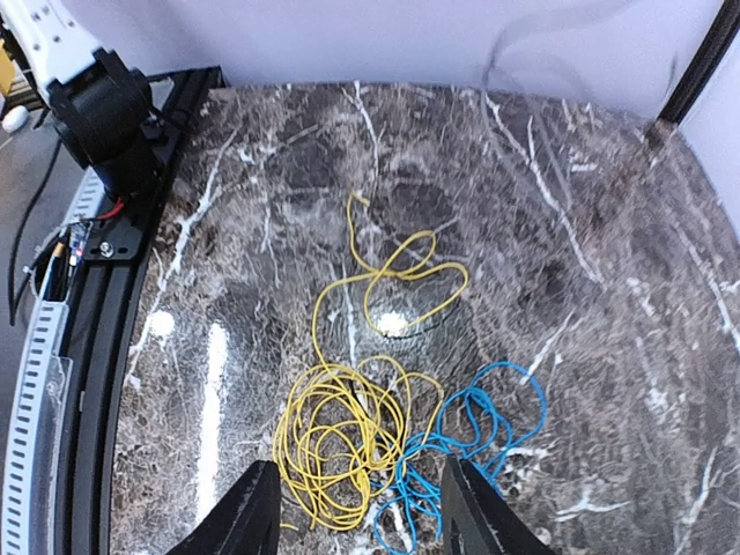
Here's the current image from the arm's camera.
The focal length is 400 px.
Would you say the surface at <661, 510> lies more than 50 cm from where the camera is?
nope
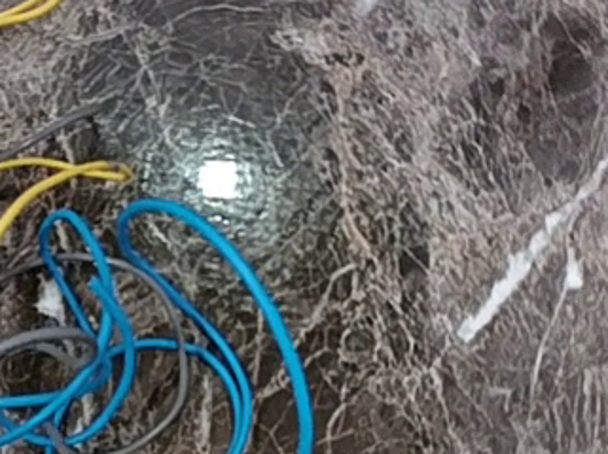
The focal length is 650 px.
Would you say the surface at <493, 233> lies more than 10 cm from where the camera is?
yep
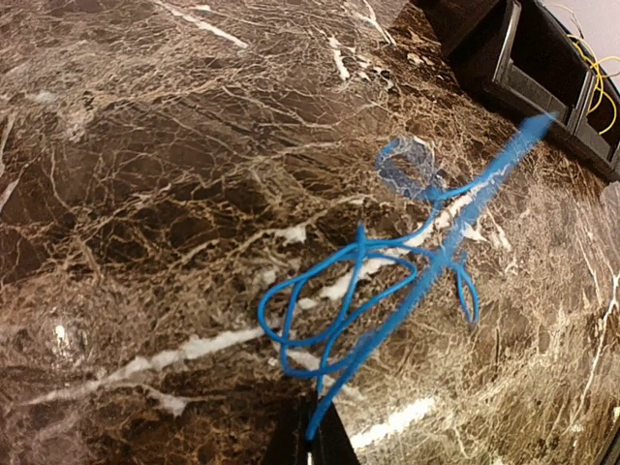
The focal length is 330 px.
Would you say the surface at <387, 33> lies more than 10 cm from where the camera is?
yep
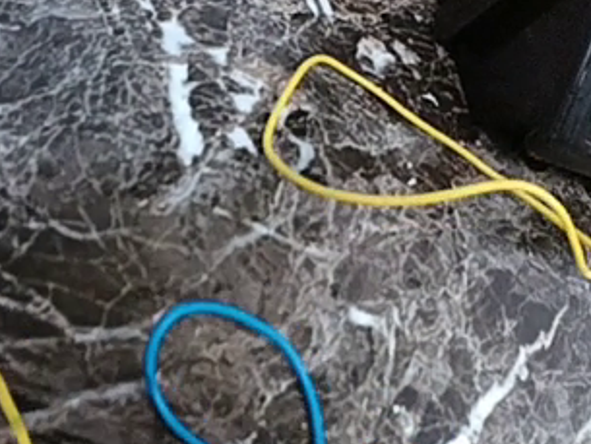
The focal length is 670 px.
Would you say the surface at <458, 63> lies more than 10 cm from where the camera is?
yep
